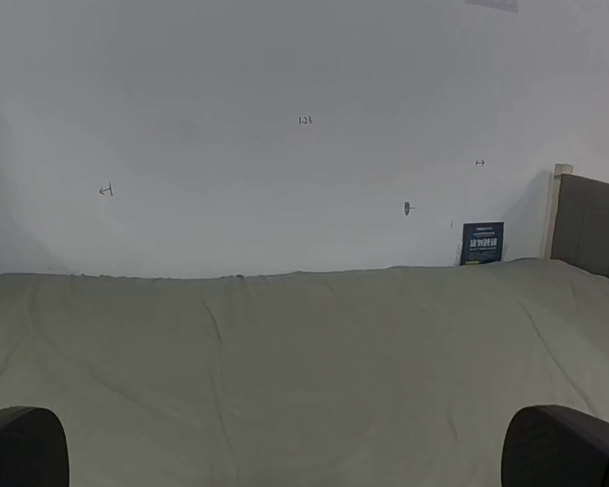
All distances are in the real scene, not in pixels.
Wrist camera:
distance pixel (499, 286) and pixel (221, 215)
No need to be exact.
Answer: ~87 centimeters
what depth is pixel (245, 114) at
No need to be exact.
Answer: ~112 centimeters
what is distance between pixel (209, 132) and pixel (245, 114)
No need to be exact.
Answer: ~12 centimeters
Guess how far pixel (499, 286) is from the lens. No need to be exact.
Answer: ~103 centimeters
